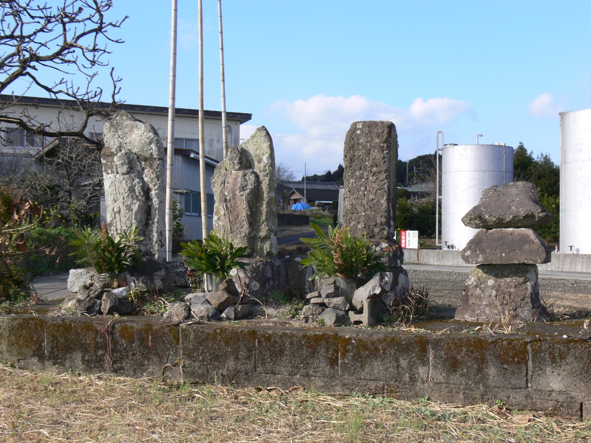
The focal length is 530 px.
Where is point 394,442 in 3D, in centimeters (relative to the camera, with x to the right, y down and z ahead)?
(67, 150, 359)

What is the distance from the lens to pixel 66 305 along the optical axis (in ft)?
18.1

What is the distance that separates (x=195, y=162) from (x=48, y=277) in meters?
11.3

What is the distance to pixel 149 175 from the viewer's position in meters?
6.39

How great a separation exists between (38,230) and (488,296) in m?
11.0

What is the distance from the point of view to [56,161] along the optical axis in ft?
53.3

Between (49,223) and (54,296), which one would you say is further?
(49,223)

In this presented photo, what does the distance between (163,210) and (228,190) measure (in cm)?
88

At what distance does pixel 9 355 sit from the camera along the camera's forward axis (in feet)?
17.0

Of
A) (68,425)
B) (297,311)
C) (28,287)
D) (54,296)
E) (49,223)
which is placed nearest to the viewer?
(68,425)

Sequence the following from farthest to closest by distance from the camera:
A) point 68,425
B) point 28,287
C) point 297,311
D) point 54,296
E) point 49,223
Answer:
point 49,223 > point 54,296 > point 28,287 > point 297,311 > point 68,425

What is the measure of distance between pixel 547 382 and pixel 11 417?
4119 mm

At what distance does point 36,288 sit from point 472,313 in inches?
302

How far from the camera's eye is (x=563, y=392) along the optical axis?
4027mm

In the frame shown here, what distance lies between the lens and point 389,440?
363 centimetres

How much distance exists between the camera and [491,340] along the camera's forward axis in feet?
13.7

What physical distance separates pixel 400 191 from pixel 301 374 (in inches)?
1154

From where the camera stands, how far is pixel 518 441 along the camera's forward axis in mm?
3598

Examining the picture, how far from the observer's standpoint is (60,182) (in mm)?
17094

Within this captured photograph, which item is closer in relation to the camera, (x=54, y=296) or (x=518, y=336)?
(x=518, y=336)

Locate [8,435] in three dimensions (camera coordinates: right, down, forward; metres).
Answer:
(-2.04, 1.52, 3.78)

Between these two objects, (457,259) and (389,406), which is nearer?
(389,406)

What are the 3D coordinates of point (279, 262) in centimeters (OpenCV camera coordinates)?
(-19, 48, 616)
